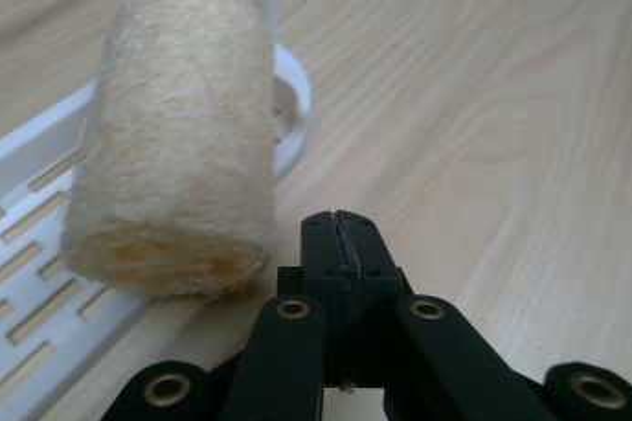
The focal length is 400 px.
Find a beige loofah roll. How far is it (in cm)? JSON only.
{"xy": [168, 217], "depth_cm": 7.7}
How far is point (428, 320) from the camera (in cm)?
6.8
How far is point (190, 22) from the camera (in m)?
0.10
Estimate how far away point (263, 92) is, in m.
0.11
